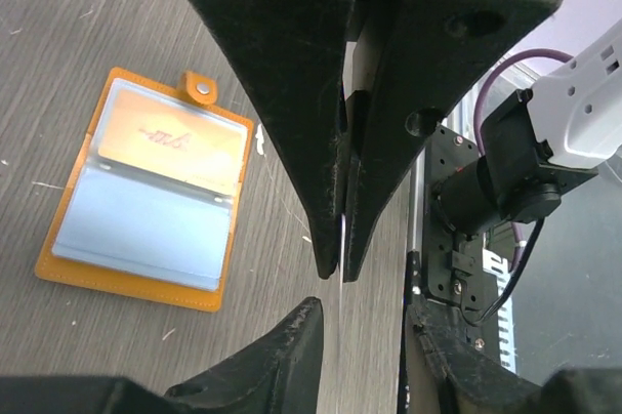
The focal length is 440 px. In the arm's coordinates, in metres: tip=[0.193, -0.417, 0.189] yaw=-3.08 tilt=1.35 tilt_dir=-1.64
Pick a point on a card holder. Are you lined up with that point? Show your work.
Card holder: pixel (140, 230)
Going straight down, the gripper lands at: (224, 375)
Gap right in the picture ≈ -0.067 m
Gap up in the picture ≈ 0.081 m
Picture right, in the arm's axes = (cos(yaw), sin(yaw)) = (cos(-3.08), sin(-3.08)) = (-0.998, -0.062)
Picture up, in the arm's axes = (-sin(yaw), cos(yaw)) = (0.062, -0.998)
Move = gap right * picture right + gap up * picture up = -0.067 * (-0.998, -0.062) + 0.081 * (0.062, -0.998) = (0.072, -0.077) m
Goal = tip + move = (0.193, -0.417) + (0.072, -0.077) = (0.265, -0.494) m
Length of the move = sqrt(0.072^2 + (-0.077)^2) = 0.105 m
Lined up (within 0.02 m)? 0.105 >= 0.02, so no
